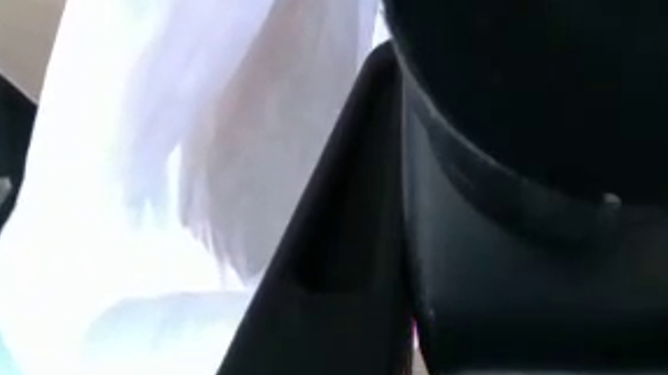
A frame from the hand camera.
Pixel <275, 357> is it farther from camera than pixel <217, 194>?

No.

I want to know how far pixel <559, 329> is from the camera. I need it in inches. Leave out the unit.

3.0

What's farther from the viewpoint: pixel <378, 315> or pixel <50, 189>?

pixel <50, 189>

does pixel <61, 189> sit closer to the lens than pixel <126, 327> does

No.

